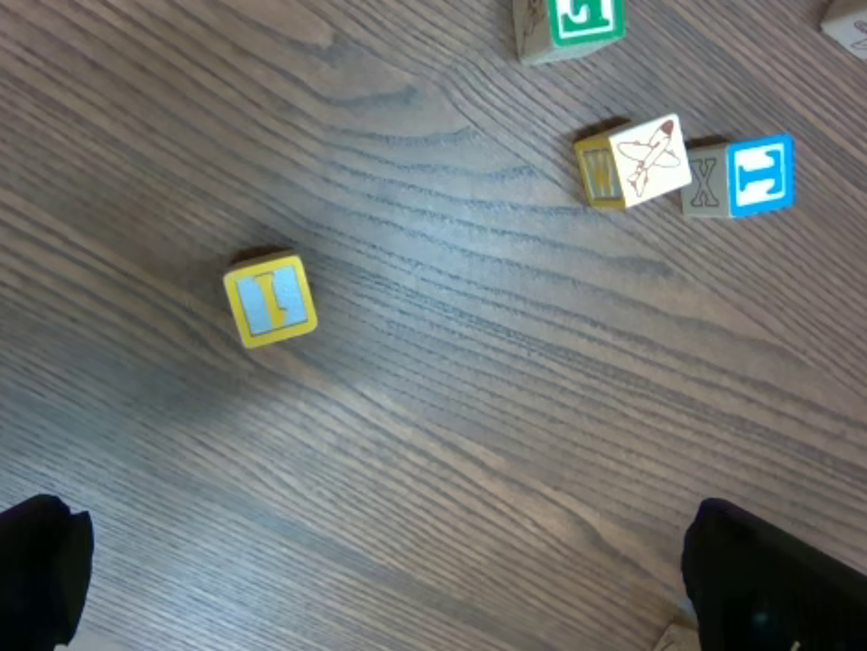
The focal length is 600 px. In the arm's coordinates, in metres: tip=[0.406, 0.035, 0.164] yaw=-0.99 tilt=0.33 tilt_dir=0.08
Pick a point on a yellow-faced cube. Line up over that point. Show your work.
Yellow-faced cube: at (266, 288)
Going straight down, the gripper lands at: (300, 333)
Offset right in the image ≈ -0.013 m
Offset up in the image ≈ 0.023 m
Image right, in the arm's axes = (cos(yaw), sin(yaw)) = (cos(-0.99), sin(-0.99)) = (0.549, -0.836)
Image up, in the arm's axes = (-sin(yaw), cos(yaw)) = (0.836, 0.549)
Move = offset right · image right + offset up · image up = -0.013 · (0.549, -0.836) + 0.023 · (0.836, 0.549) = (0.012, 0.023) m
New position = tip + move = (0.406, 0.035) + (0.012, 0.023) = (0.418, 0.058) m
Distance to move = √(0.012² + 0.023²) = 0.026 m
Lined up before the move (within 0.02 m)? 0.026 ≥ 0.02, so no
